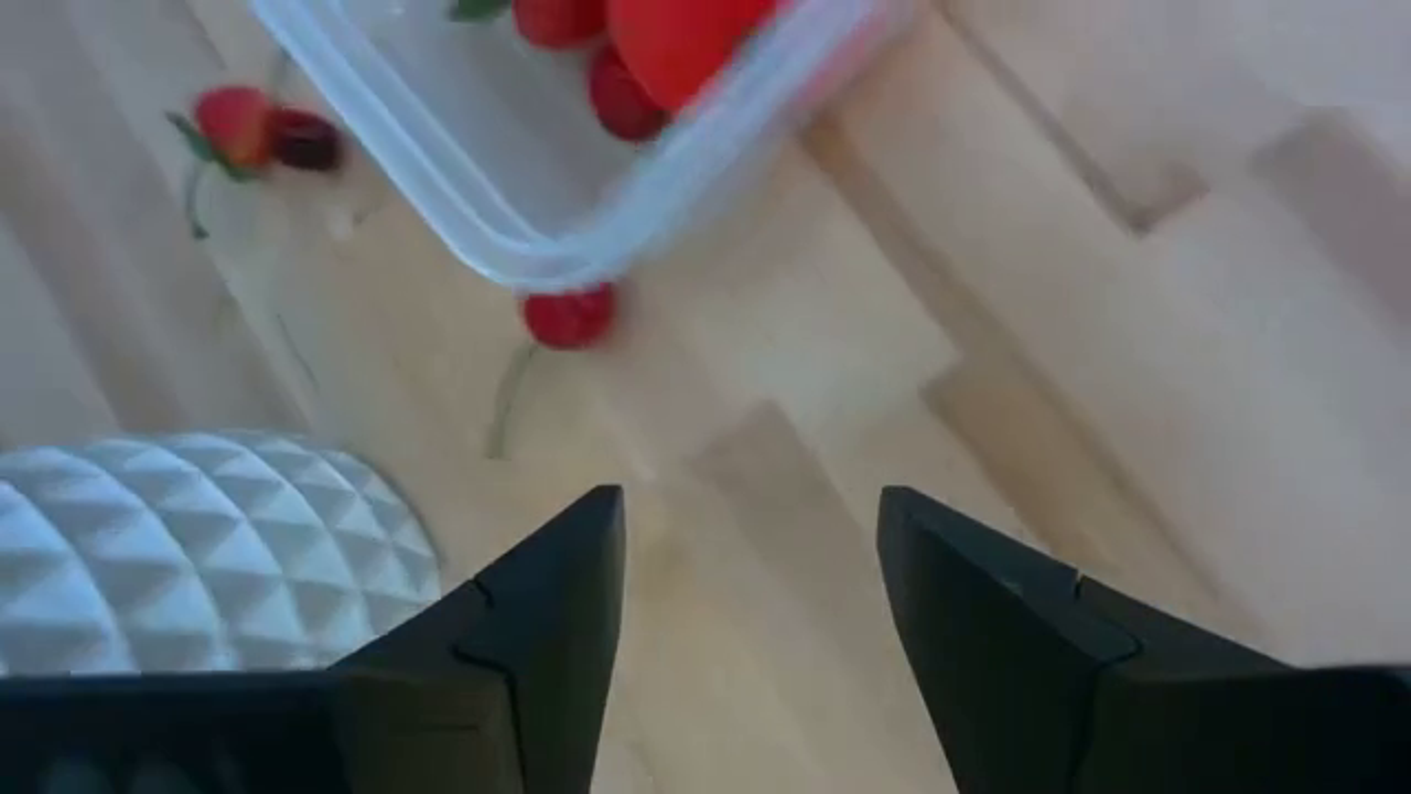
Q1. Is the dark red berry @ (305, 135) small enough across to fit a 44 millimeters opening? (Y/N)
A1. Y

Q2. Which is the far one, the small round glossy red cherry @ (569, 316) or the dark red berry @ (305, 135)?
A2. The dark red berry is the more distant one.

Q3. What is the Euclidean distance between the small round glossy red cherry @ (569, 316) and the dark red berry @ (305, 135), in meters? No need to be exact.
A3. They're about 0.11 meters apart.

